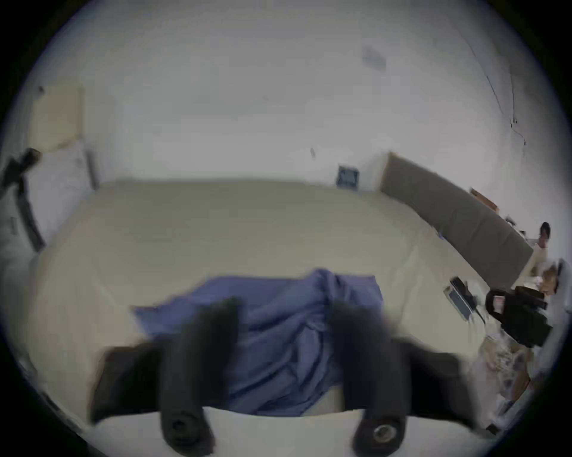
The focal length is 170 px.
**Is the spot at (246, 262) less than 21 centimetres away from where the picture was taken?**
nope

**Based on this photo, what's the distance between the shirt at pixel (278, 340) and the spot at (408, 136) (centimeters)? Tell me briefly.**
~161.8 centimetres

**For this image, is the shirt at pixel (278, 340) less than 33 centimetres away from the camera?**
yep

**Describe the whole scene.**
A wrist or hand-held camera looks over a bed with a pale cover, with a crumpled blue cloth lying near the dark gripper fingers. A grey headboard stands to the right, with some small dark items and clutter near it. Behind the bed is a plain, light-coloured wall with a few marks on it.

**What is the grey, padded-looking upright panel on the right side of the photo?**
A headboard

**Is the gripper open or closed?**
Open

**Out of the spot at (422, 251) and the spot at (220, 145), which one is the farther away? Tell me briefly.**
The spot at (220, 145) is the farther one.

